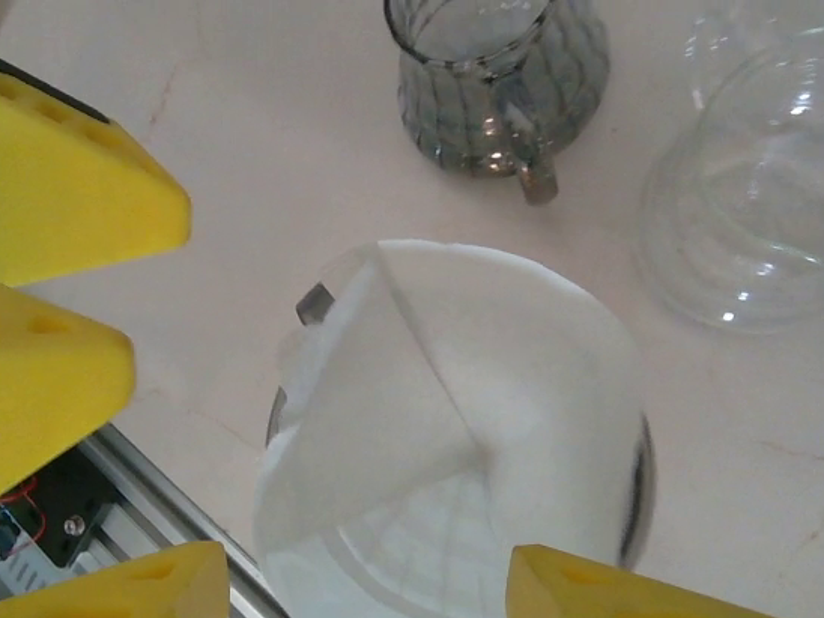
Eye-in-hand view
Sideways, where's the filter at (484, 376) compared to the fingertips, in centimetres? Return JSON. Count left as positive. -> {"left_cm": -3.4}
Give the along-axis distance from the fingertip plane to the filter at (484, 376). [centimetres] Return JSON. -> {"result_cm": 8.3}
